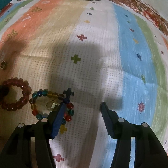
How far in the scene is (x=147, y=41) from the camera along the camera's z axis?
196mm

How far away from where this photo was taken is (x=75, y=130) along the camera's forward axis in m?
0.109

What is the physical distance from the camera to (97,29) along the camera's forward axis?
0.162 meters

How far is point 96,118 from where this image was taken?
11.6cm

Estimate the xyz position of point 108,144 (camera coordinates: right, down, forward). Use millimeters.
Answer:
(41, 100, 107)

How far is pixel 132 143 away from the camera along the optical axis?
0.125 m

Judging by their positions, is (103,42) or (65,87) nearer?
(65,87)

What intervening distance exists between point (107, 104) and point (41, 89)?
0.338ft

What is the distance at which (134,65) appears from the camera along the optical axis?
0.150 meters

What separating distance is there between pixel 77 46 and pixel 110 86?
3.62 inches

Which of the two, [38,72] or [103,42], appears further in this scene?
[103,42]

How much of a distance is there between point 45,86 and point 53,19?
17.4 cm

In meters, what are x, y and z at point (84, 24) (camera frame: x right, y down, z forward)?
(0.002, -0.140, 0.162)

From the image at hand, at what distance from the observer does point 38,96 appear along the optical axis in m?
0.114

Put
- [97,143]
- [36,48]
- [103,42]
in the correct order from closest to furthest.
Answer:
1. [97,143]
2. [36,48]
3. [103,42]

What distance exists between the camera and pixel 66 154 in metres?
0.096

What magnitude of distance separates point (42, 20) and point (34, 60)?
12.9 cm
